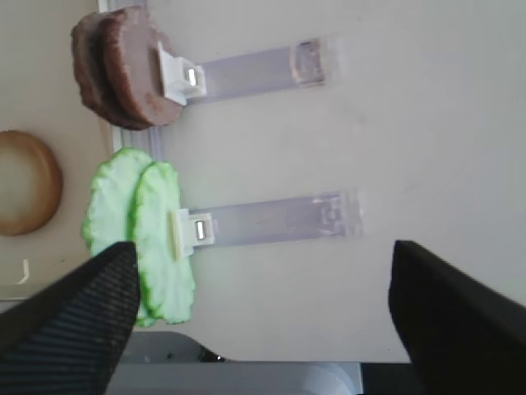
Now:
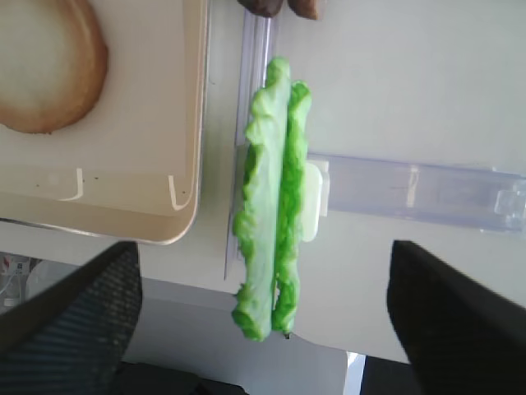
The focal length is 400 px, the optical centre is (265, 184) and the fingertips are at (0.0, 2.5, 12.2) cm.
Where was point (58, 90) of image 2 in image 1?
[30, 202]
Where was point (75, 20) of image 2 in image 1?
[37, 157]
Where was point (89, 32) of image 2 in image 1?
[46, 162]
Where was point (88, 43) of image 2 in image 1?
[46, 169]
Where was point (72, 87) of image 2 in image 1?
[39, 199]
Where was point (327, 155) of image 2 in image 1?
[211, 208]
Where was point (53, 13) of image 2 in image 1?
[24, 155]
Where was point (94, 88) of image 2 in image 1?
[53, 197]
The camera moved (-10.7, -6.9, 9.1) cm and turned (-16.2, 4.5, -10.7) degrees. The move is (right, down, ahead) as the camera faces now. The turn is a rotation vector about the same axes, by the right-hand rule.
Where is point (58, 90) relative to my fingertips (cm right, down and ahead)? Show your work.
In image 1: (30, 202)
Lens distortion: small
Corrected for the turn = (30, 202) rotated by (16.2, -4.5, 10.7) degrees = (-14, 33)
Parallax in x = -14 − 58 = -72 px
Pixels from centre = -14 − 265 = -279 px
Depth = (focal length × move right − pixels from centre × move ahead) / parallax = (400 × (-10.7) − (-279) × 9.1) / (-72) = (-4280 − (-2538.9)) / (-72) = -1741.1 / (-72) = 24.2 cm
Right of the camera = (x − centre x) × depth / focal length = (58 − 265) × 24.2 / 400 = -12.5 cm
Down from the camera = (y − centre y) × depth / focal length = (90 − 184) × 24.2 / 400 = -5.7 cm
From the fingertips = (right, down, depth) − fingertips = (-12.5, -5.7, 24.2) − (0.0, 2.5, 12.2) = (-12.5, -8.2, 12.0) cm
Between the fingers? no
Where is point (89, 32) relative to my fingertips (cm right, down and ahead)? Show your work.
In image 1: (46, 162)
Lens distortion: small
Corrected for the turn = (46, 162) rotated by (16.2, -4.5, 10.7) degrees = (5, -10)
Parallax in x = 5 − 89 = -84 px
Pixels from centre = 5 − 265 = -260 px
Depth = (focal length × move right − pixels from centre × move ahead) / parallax = (400 × (-10.7) − (-260) × 9.1) / (-84) = (-4280 − (-2366)) / (-84) = -1914 / (-84) = 22.8 cm
Right of the camera ≈ -9.9 cm
Down from the camera ≈ -8.5 cm
From the fingertips = (right, down, depth) − fingertips = (-9.9, -8.5, 22.8) − (0.0, 2.5, 12.2) = (-9.9, -11.0, 10.6) cm
Between the fingers? no
